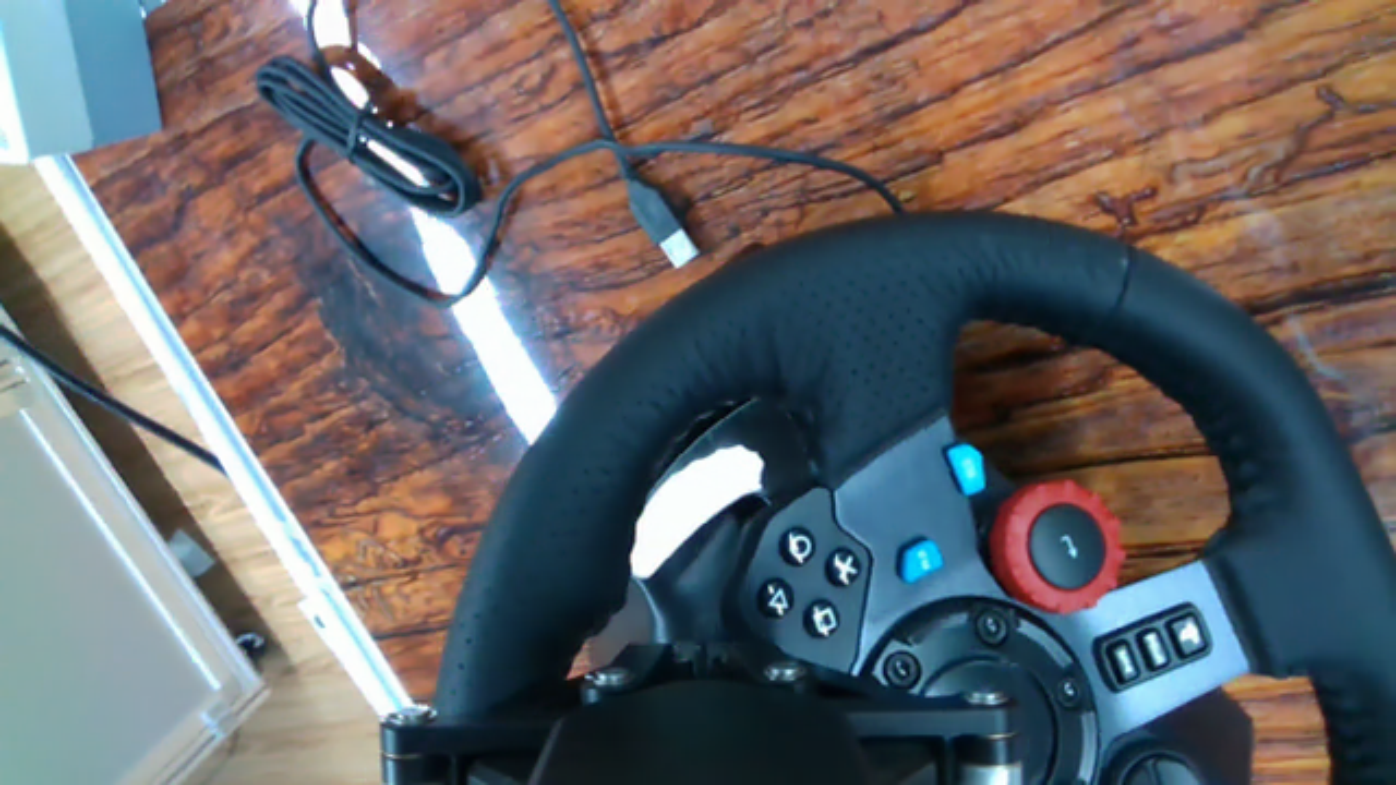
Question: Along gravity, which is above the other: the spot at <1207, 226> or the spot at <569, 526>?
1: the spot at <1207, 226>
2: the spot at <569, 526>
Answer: 2

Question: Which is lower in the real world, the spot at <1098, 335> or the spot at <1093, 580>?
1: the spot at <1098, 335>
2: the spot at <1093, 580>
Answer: 1

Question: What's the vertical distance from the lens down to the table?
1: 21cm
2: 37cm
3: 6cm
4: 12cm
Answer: 2

